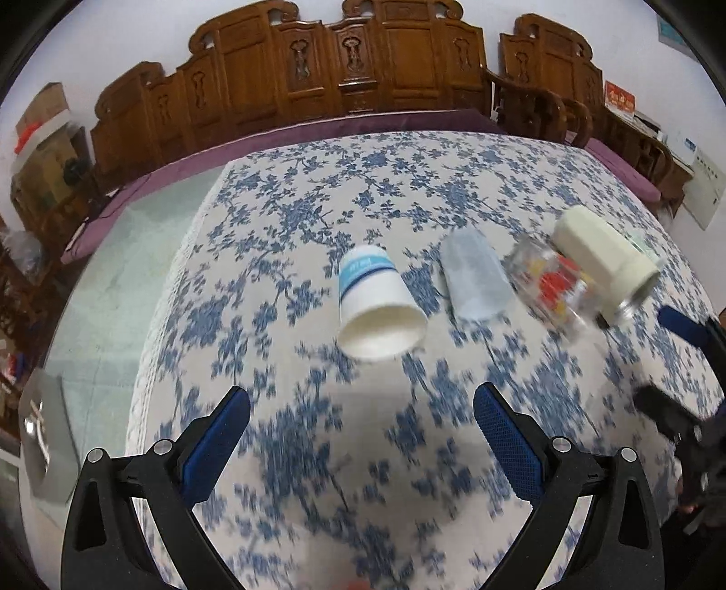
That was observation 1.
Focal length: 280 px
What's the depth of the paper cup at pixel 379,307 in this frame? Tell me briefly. It's roughly 19.7 centimeters from the lens.
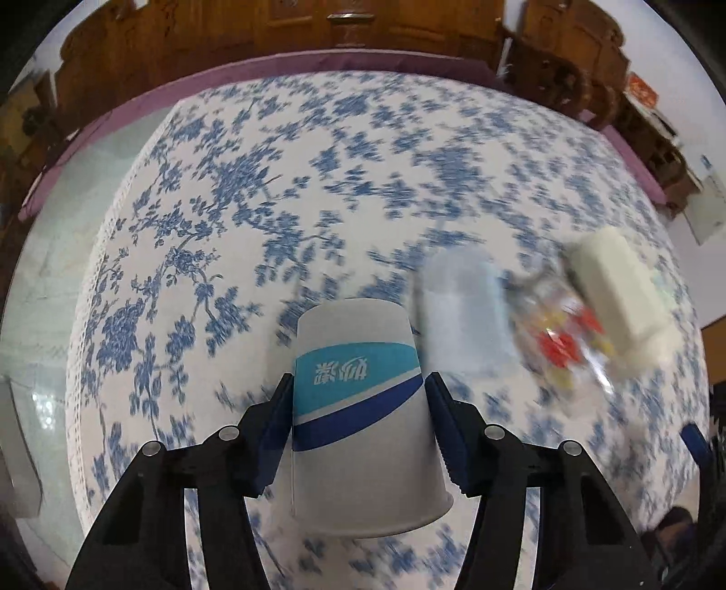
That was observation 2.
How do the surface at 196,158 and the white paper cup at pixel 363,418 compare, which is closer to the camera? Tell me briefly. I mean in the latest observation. I'd say the white paper cup at pixel 363,418.
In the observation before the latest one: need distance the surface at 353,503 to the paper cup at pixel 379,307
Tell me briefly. About 14.9 centimeters.
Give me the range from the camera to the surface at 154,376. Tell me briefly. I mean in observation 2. Around 17.2 centimeters.
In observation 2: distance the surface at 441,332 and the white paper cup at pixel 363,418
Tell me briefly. It comes to 12.1 centimeters.
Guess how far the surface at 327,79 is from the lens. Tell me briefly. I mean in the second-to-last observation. It's 87.2 centimeters away.
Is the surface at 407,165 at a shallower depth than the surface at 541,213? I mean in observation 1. no
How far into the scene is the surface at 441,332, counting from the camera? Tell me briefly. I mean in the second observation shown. It's roughly 19.5 centimeters from the lens.
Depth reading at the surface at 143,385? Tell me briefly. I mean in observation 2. Approximately 16.8 centimeters.
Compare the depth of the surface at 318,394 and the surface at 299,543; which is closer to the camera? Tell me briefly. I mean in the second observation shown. The surface at 318,394 is nearer.
